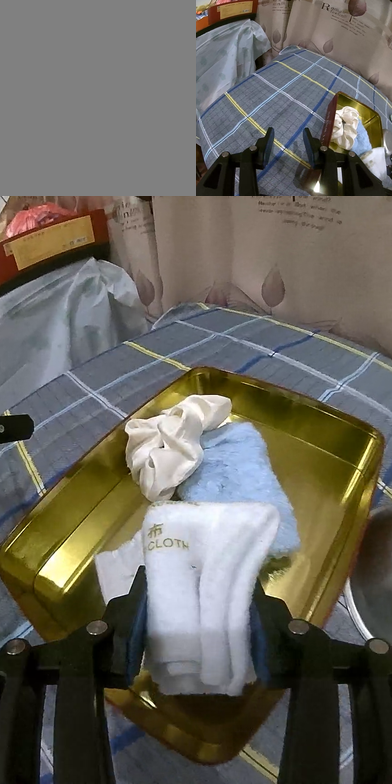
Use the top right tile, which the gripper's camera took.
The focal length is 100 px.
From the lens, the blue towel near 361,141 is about 15.9 cm away.
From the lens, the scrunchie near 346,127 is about 16.7 cm away.
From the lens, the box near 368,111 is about 22.1 cm away.
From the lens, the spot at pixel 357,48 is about 32.7 cm away.
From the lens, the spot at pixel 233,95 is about 21.7 cm away.
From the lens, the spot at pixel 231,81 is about 53.4 cm away.
